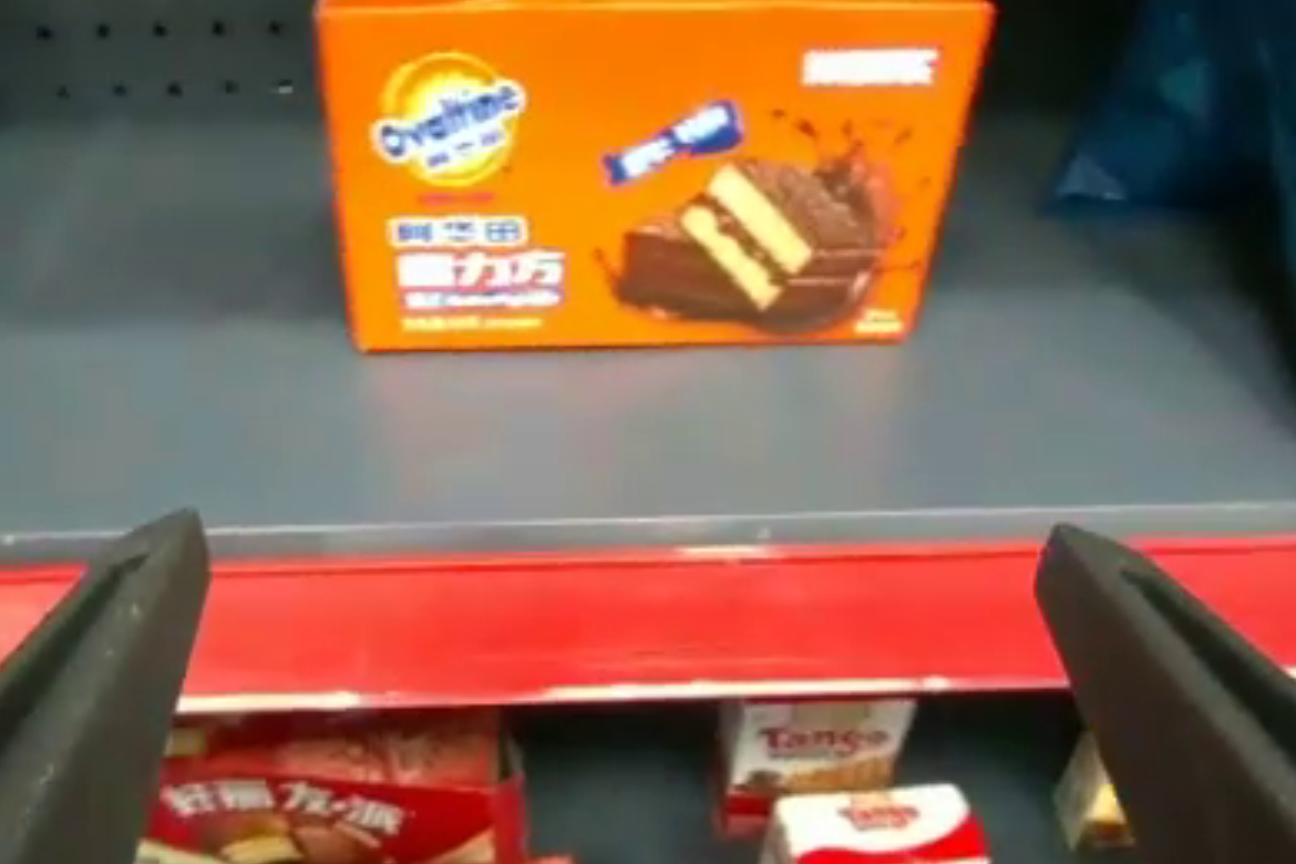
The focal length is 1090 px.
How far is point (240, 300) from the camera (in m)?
0.380
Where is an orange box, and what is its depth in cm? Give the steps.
Location: (649, 157)
Edge pixels: (337, 167), (952, 167)
Span in pixels = 952 - 337 = 615 px
Actual span ≈ 17.5 cm
Distance = focal length * actual span / span in pixels = 1090 * 17.5 / 615 = 31.0 cm
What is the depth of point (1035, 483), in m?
0.295
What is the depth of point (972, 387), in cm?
33.0
